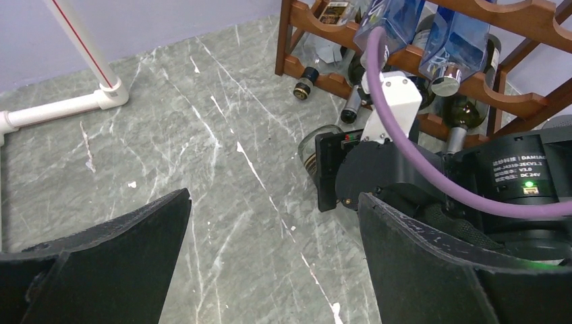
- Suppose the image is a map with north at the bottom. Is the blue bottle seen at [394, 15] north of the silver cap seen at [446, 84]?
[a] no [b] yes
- [a]
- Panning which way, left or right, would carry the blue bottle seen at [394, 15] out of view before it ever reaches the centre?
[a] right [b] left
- [b]
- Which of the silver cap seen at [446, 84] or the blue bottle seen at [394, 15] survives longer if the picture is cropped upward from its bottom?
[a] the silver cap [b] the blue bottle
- [b]
